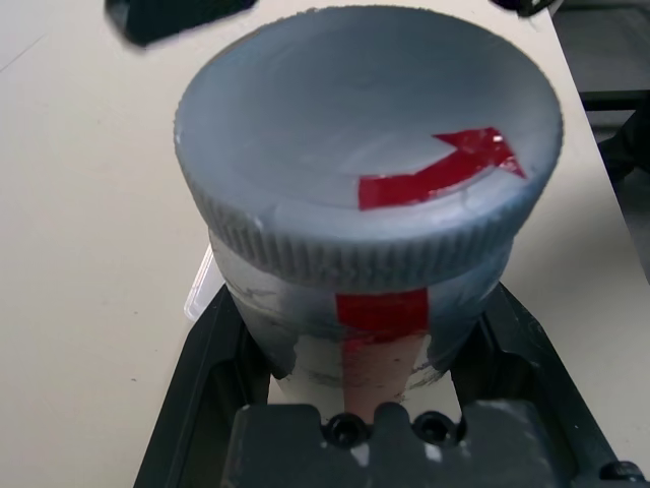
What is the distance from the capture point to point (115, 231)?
0.299 m

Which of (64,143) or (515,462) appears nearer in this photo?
(515,462)

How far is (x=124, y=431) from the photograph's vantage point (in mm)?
214

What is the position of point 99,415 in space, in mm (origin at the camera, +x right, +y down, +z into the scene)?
(-125, 93, 219)

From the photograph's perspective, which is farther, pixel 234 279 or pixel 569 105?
pixel 569 105

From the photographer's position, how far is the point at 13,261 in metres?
0.283

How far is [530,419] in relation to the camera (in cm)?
6.3

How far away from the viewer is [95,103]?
1.333 feet

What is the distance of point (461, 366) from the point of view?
9.6cm

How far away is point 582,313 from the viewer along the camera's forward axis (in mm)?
254

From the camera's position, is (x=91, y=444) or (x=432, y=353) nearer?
(x=432, y=353)

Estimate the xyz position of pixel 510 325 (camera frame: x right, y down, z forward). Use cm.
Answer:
(4.1, 1.8, 8.8)

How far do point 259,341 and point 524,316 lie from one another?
0.059 metres

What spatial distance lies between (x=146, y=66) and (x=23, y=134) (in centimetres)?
15.1

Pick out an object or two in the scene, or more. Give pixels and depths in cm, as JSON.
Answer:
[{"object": "red arrow", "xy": [438, 175], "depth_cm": 5.1}, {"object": "bottle", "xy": [356, 336], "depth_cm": 6.5}]

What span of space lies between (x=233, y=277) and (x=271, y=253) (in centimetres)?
1.6

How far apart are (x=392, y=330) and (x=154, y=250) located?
26.1 centimetres

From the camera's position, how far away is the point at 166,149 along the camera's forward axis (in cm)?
35.8
